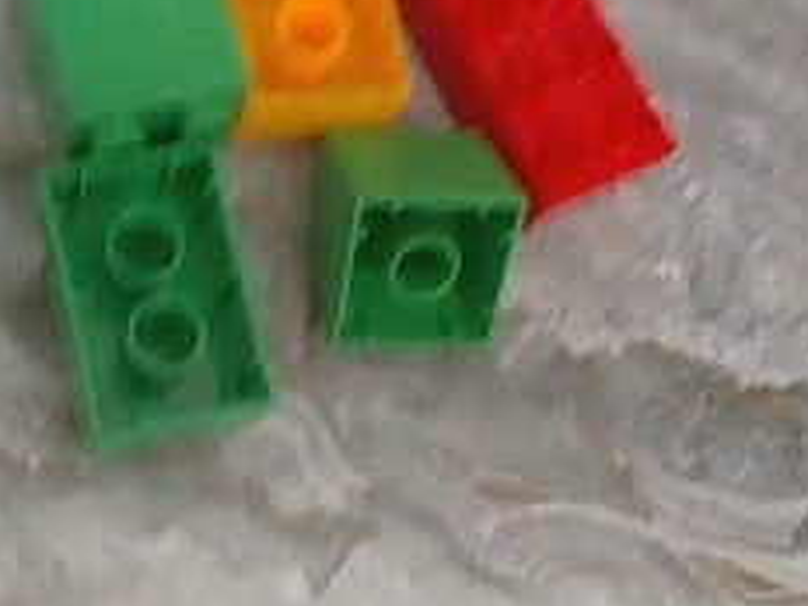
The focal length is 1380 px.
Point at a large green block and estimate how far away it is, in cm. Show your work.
Location: (141, 239)
Endpoints: (124, 152), (185, 437)
Size in the image = sqrt((185 - 124)^2 + (437 - 152)^2) = 291 px
Real size ≈ 5.0 cm
Distance = focal length * real size / size in the image = 1380 * 5.0 / 291 = 23.7 cm
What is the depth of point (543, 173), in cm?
26.0
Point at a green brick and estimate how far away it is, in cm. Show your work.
Location: (421, 211)
Endpoints: (421, 134), (421, 345)
Size in the image = 345 - 134 = 211 px
Real size ≈ 3.9 cm
Distance = focal length * real size / size in the image = 1380 * 3.9 / 211 = 25.5 cm
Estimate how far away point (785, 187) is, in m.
0.294
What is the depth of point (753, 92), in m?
0.298
